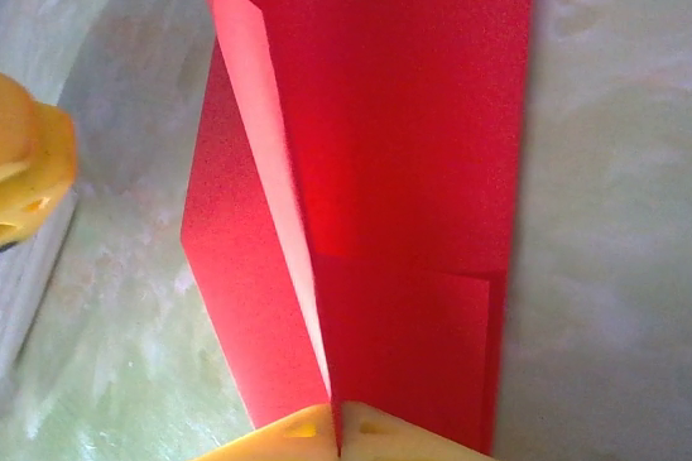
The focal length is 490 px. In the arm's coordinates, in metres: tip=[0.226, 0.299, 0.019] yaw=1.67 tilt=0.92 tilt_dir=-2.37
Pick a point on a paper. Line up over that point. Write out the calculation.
Paper: at (427, 121)
Where the gripper would land: (363, 423)
Error right in the image ≈ 0.022 m
Error up in the image ≈ 0.057 m
Image right, in the arm's axes = (cos(yaw), sin(yaw)) = (cos(1.67), sin(1.67)) = (-0.099, 0.995)
Image up, in the arm's axes = (-sin(yaw), cos(yaw)) = (-0.995, -0.099)
Move = error right * image right + error up * image up = 0.022 * (-0.099, 0.995) + 0.057 * (-0.995, -0.099) = (-0.059, 0.016) m
Target = tip + move = (0.226, 0.299) + (-0.059, 0.016) = (0.167, 0.315) m
Distance to move = sqrt((-0.059)^2 + 0.016^2) = 0.061 m
Lined up before the move (within 0.02 m)? 0.061 >= 0.02, so no
